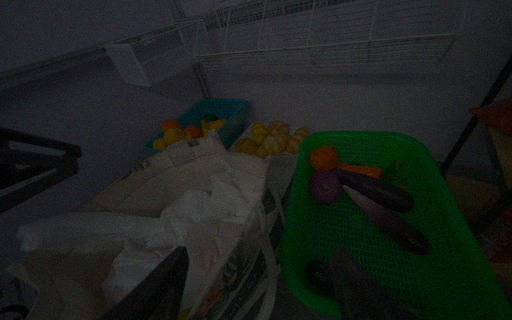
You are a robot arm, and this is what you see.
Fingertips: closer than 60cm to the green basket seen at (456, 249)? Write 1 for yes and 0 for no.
1
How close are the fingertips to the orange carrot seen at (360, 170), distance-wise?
43.9cm
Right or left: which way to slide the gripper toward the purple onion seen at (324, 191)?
Right
